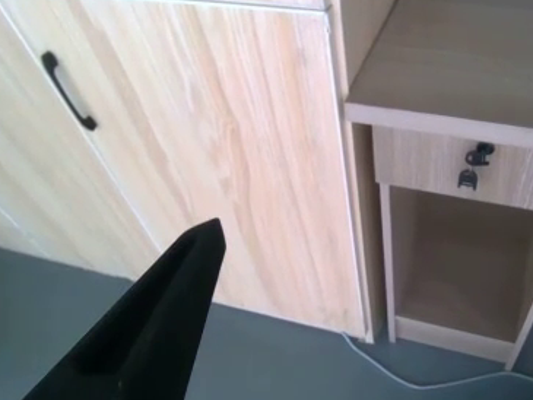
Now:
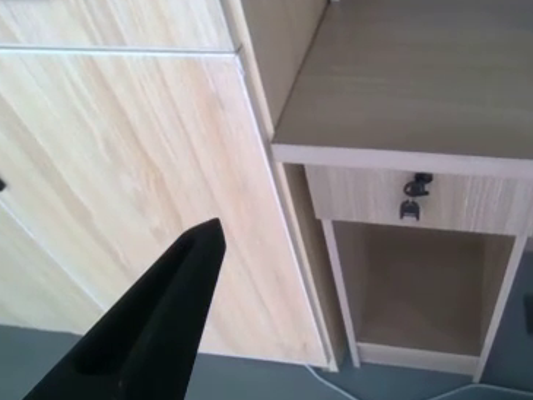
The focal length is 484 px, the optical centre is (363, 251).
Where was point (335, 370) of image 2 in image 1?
[371, 341]
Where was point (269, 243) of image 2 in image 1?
[328, 202]
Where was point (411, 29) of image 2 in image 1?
[485, 9]
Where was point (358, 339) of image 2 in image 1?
[397, 313]
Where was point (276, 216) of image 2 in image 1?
[339, 176]
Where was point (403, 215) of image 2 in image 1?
[461, 184]
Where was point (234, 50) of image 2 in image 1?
[324, 8]
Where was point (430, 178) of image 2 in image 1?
[491, 149]
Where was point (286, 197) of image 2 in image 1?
[351, 158]
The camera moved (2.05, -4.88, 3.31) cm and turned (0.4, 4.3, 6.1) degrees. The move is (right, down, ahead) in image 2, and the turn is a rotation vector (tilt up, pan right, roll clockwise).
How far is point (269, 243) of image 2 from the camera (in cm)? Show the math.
In image 1: (328, 202)
Lens distortion: small
Without the rotation = (328, 202) rotated by (-0.4, -4.3, -6.1) degrees = (286, 211)
Disparity in y = 211 - 243 = -32 px
Pixels from centre = 211 - 251 = -40 px
Depth = (focal length × move down - pixels from centre × move ahead) / disparity = (484 × (-4.88) - (-40) × 3.31) / (-32) = (-2361.92 - (-132.4)) / (-32) = -2229.52 / (-32) = 69.7 cm
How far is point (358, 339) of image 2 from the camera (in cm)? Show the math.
In image 1: (397, 313)
Lens distortion: small
Without the rotation = (397, 313) rotated by (-0.4, -4.3, -6.1) degrees = (367, 314)
Disparity in y = 314 - 339 = -25 px
Pixels from centre = 314 - 251 = 63 px
Depth = (focal length × move down - pixels from centre × move ahead) / disparity = (484 × (-4.88) - 63 × 3.31) / (-25) = (-2361.92 - 208.53) / (-25) = -2570.45 / (-25) = 102.8 cm
